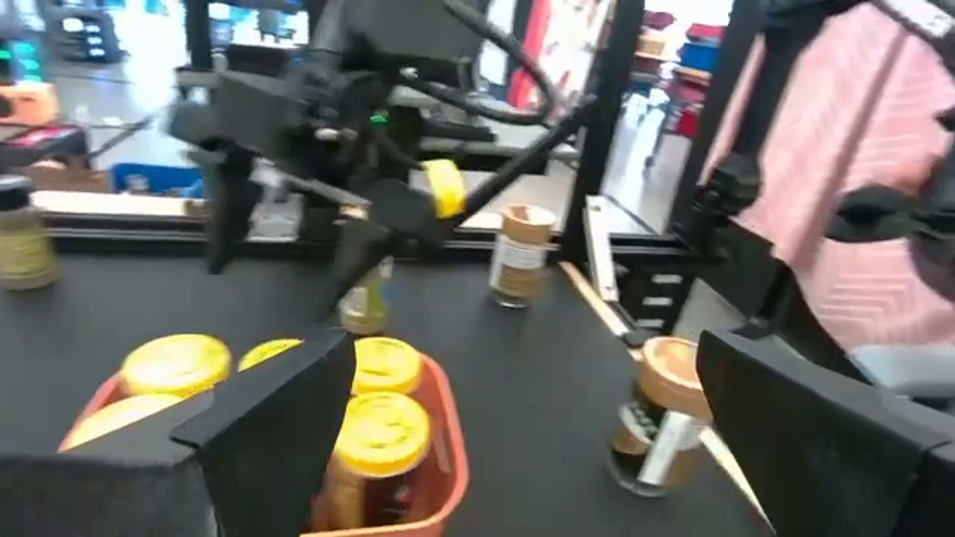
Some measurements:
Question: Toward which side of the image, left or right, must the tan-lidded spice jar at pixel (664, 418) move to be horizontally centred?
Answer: Left

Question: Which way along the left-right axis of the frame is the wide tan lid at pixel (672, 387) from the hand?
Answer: Right

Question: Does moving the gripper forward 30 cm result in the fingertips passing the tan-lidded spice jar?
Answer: Yes

